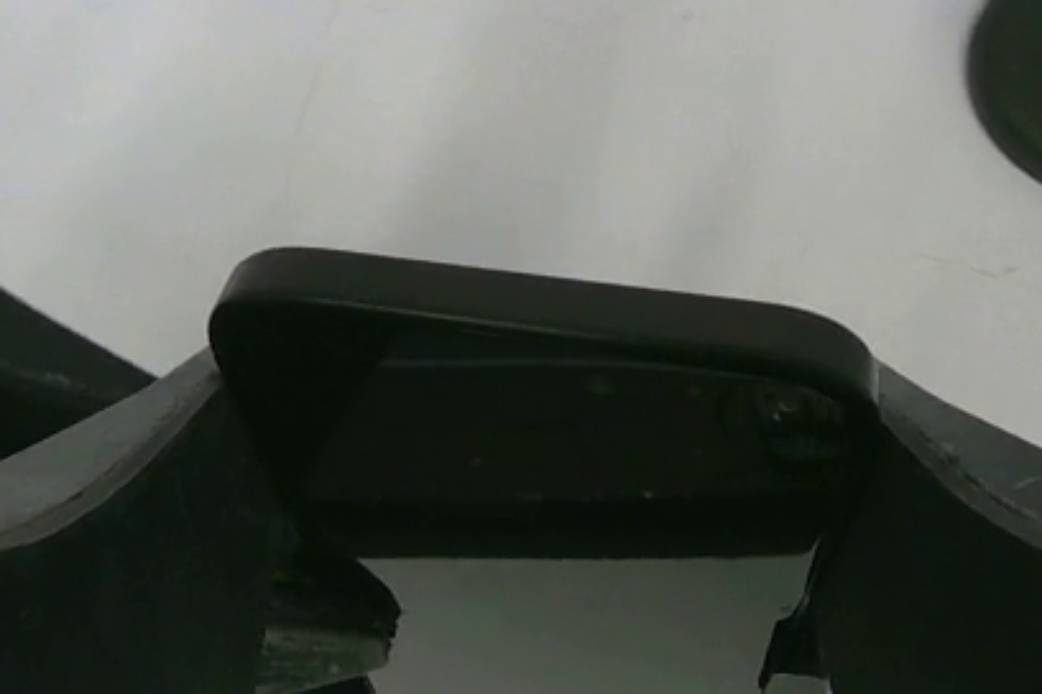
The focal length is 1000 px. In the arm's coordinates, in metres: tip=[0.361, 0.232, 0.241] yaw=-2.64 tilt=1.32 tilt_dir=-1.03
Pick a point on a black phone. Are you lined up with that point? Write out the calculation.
Black phone: at (545, 419)
Spot straight below the gripper: (656, 533)
Offset right in the image ≈ 0.005 m, after correcting for the viewing angle (in raw pixels, the point is left of the landing spot)
Offset up in the image ≈ -0.020 m, after correcting for the viewing angle (in raw pixels, the point is above the landing spot)
Image right, in the arm's axes = (cos(yaw), sin(yaw)) = (cos(-2.64), sin(-2.64)) = (-0.877, -0.481)
Image up, in the arm's axes = (-sin(yaw), cos(yaw)) = (0.481, -0.877)
Move = offset right × image right + offset up × image up = 0.005 × (-0.877, -0.481) + (-0.020) × (0.481, -0.877) = (-0.014, 0.015) m
Goal = tip + move = (0.361, 0.232) + (-0.014, 0.015) = (0.347, 0.247) m
Length of the move = √((-0.014)² + 0.015²) = 0.021 m
Lined up (within 0.02 m)? 0.021 ≥ 0.02, so no
